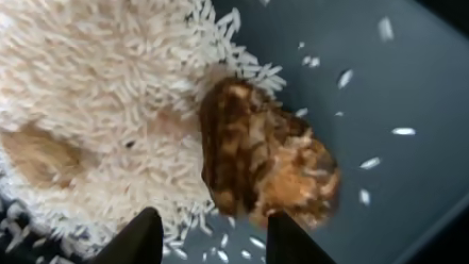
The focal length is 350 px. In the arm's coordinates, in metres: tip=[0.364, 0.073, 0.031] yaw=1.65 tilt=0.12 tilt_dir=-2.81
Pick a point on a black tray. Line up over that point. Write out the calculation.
Black tray: at (450, 93)
Spot straight below the gripper: (216, 165)
Offset right in the picture ≈ 0.077 m
Offset up in the picture ≈ 0.030 m
Picture right, in the arm's axes = (cos(yaw), sin(yaw)) = (cos(1.65), sin(1.65)) = (-0.079, 0.997)
Picture up, in the arm's axes = (-sin(yaw), cos(yaw)) = (-0.997, -0.079)
Move = offset right · picture right + offset up · picture up = 0.077 · (-0.079, 0.997) + 0.030 · (-0.997, -0.079) = (-0.036, 0.074) m
Goal = tip + move = (0.364, 0.073) + (-0.036, 0.074) = (0.328, 0.147) m
Length of the move = √((-0.036)² + 0.074²) = 0.082 m
Lined up to begin with (within 0.02 m)? 0.082 ≥ 0.02, so no
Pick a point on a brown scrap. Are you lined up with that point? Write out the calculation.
Brown scrap: at (263, 155)
Spot straight below the gripper: (216, 165)
Offset right in the picture ≈ 0.014 m
Offset up in the picture ≈ 0.019 m
Picture right, in the arm's axes = (cos(yaw), sin(yaw)) = (cos(1.65), sin(1.65)) = (-0.079, 0.997)
Picture up, in the arm's axes = (-sin(yaw), cos(yaw)) = (-0.997, -0.079)
Move = offset right · picture right + offset up · picture up = 0.014 · (-0.079, 0.997) + 0.019 · (-0.997, -0.079) = (-0.020, 0.012) m
Goal = tip + move = (0.364, 0.073) + (-0.020, 0.012) = (0.344, 0.085) m
Length of the move = √((-0.020)² + 0.012²) = 0.023 m
Lined up (within 0.02 m)? 0.023 ≥ 0.02, so no
